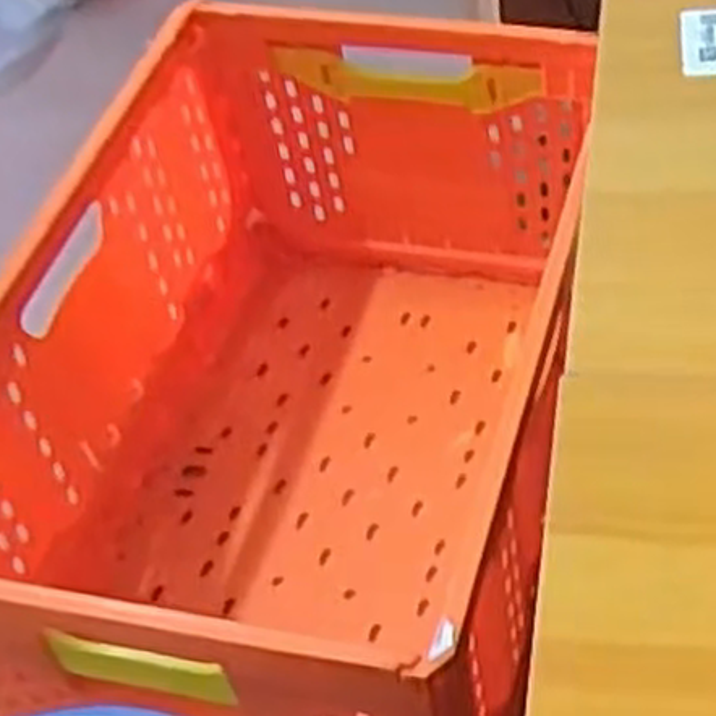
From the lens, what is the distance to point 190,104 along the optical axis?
3.740 feet

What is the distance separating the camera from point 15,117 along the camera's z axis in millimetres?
1881

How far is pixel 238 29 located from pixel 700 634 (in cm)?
83.0

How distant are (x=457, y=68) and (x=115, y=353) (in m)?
0.380

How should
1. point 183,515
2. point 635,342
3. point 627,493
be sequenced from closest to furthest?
point 627,493
point 635,342
point 183,515

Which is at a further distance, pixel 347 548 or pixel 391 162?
pixel 391 162

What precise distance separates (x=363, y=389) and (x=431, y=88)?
0.928 feet

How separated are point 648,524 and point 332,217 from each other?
0.843m

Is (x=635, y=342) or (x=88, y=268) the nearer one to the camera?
(x=635, y=342)

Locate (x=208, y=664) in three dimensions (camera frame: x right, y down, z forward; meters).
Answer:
(-0.086, 0.178, 0.723)

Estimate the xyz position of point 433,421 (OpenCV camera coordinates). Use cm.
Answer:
(7.1, 6.0, 115.4)

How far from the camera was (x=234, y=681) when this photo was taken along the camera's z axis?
29.40 inches

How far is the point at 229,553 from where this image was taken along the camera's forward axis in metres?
1.069

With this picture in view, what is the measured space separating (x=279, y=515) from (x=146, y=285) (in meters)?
0.227

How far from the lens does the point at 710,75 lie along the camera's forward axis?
64.0 centimetres

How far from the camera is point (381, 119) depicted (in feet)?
3.844

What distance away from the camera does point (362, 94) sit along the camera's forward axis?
114.8 cm

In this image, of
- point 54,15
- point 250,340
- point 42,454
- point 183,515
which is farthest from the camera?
point 54,15

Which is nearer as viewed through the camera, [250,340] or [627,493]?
[627,493]

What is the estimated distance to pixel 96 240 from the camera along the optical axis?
100.7 cm

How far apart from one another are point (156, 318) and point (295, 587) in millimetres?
267

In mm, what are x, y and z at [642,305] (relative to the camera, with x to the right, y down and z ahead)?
(122, -23, 524)

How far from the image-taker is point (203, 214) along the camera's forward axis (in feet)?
3.898
